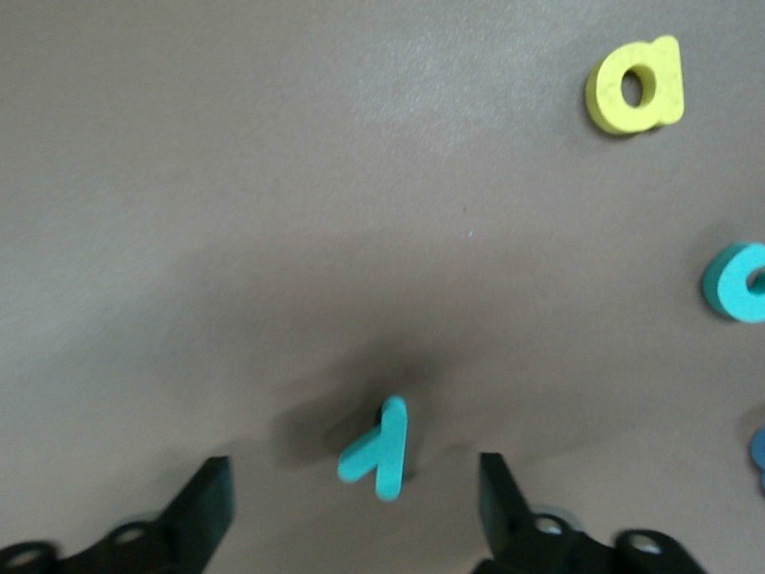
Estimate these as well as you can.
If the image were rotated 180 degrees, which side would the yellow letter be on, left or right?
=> left
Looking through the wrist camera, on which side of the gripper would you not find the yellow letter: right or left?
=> left
